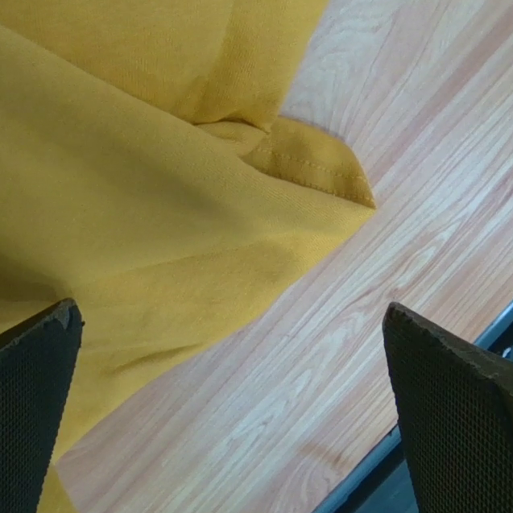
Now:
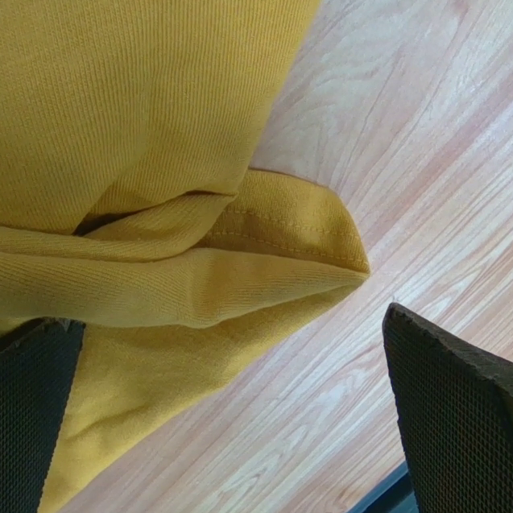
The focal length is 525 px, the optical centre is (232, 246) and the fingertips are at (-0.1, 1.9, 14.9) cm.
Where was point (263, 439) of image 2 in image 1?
[273, 380]
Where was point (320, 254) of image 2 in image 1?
[333, 192]
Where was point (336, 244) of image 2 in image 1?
[347, 185]
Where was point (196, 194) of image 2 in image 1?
[238, 121]
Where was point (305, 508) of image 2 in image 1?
[304, 471]
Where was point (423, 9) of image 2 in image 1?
out of view
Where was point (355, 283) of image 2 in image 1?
[361, 219]
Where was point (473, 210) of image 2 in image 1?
[453, 162]
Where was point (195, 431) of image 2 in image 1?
[214, 363]
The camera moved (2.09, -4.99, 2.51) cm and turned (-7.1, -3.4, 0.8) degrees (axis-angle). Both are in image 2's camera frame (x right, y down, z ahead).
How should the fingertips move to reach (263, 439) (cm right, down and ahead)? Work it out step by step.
In image 1: (273, 380)
Lens distortion: small
Corrected for the turn = (273, 380) rotated by (7.1, 3.4, -0.8) degrees = (305, 312)
Shift in y = 312 − 439 = -127 px
Pixels from centre = 312 − 246 = 66 px
Depth = (focal length × move down − pixels from centre × move ahead) ÷ shift = (525 × (-4.99) − 66 × 2.51) ÷ (-127) = (-2619.75 − 165.66) ÷ (-127) = -2785.41 ÷ (-127) = 21.9 cm
Right of the camera = (x − centre x) × depth ÷ focal length = (263 − 232) × 21.9 ÷ 525 = 1.3 cm
Down from the camera = (y − centre y) × depth ÷ focal length = (439 − 246) × 21.9 ÷ 525 = 8.1 cm
Offset = (right, down, depth) − fingertips = (1.3, 8.1, 21.9) − (-0.1, 1.9, 14.9) = (1.4, 6.2, 7.0) cm
If I closed now, would that point be between the fingertips? no
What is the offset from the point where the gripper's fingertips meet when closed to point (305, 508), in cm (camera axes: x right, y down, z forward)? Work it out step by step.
In image 1: (304, 471)
Lens distortion: small
Corrected for the turn = (304, 471) rotated by (7.1, 3.4, -0.8) degrees = (335, 398)
Shift in y = 398 − 508 = -110 px
Pixels from centre = 398 − 246 = 152 px
Depth = (focal length × move down − pixels from centre × move ahead) ÷ shift = (525 × (-4.99) − 152 × 2.51) ÷ (-110) = (-2619.75 − 381.52) ÷ (-110) = -3001.27 ÷ (-110) = 27.3 cm
Right of the camera = (x − centre x) × depth ÷ focal length = (305 − 232) × 27.3 ÷ 525 = 3.8 cm
Down from the camera = (y − centre y) × depth ÷ focal length = (508 − 246) × 27.3 ÷ 525 = 13.6 cm
Offset = (right, down, depth) − fingertips = (3.8, 13.6, 27.3) − (-0.1, 1.9, 14.9) = (3.9, 11.7, 12.4) cm
If I closed now, would that point be between the fingertips? no
